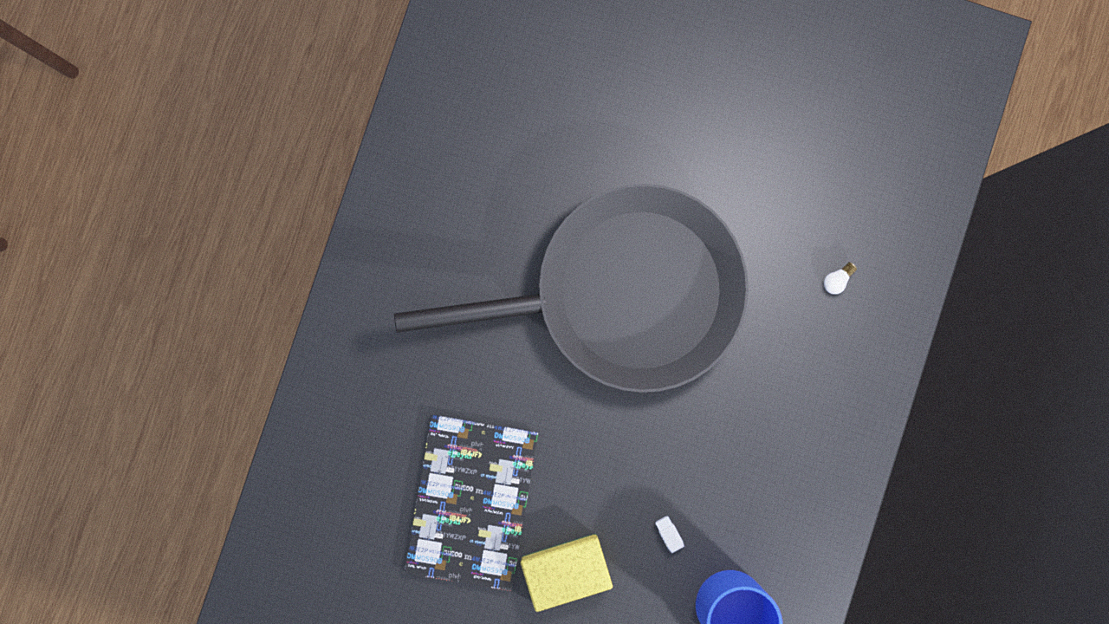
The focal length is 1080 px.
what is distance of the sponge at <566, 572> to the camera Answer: 1.23 m
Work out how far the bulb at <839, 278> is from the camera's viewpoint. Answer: 1.25 m
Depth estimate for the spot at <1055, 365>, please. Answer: 1.47 m
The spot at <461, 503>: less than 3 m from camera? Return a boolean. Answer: True
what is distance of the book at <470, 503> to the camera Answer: 1.26 m
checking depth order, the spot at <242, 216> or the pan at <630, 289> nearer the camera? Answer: The pan at <630, 289>
